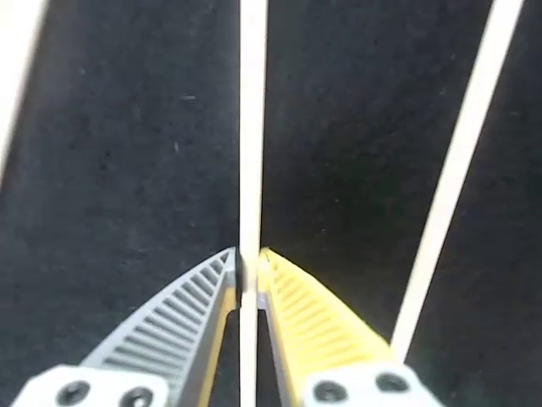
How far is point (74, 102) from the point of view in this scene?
9.4cm

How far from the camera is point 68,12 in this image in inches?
3.34

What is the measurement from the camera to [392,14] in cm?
8.5

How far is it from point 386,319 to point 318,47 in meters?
0.087

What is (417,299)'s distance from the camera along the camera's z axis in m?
0.122

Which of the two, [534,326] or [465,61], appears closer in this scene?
[465,61]

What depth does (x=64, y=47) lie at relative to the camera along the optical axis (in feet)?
0.290

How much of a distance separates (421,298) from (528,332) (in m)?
0.040

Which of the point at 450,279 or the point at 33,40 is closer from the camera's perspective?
the point at 33,40

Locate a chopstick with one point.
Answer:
[252, 127]

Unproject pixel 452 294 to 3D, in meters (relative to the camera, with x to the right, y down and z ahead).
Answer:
(0.059, 0.030, 0.120)

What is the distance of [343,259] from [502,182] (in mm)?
47

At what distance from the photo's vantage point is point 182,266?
0.115 meters

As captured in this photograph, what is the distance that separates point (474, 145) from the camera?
0.099m

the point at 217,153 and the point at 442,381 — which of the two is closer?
the point at 217,153

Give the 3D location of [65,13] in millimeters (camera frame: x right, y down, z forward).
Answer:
(-43, -41, 85)

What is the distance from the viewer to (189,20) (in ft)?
0.280

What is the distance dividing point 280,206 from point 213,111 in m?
0.031
